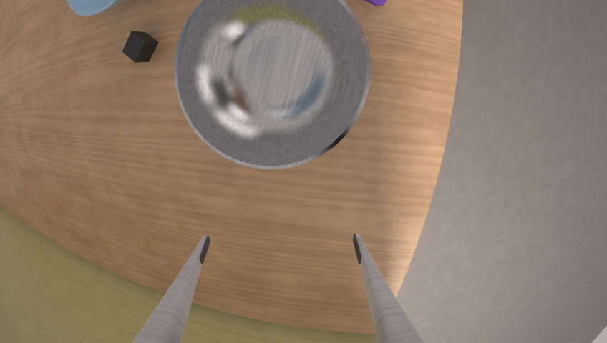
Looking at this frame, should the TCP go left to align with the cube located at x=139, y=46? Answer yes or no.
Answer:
yes
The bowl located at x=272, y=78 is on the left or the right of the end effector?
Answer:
left
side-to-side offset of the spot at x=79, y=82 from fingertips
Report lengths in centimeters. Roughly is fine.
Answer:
29 cm to the left
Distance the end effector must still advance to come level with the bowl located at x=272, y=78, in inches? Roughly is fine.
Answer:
roughly 5 in
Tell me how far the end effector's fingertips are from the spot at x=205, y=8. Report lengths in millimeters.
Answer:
roughly 181 mm
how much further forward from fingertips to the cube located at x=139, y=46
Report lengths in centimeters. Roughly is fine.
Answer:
roughly 14 cm
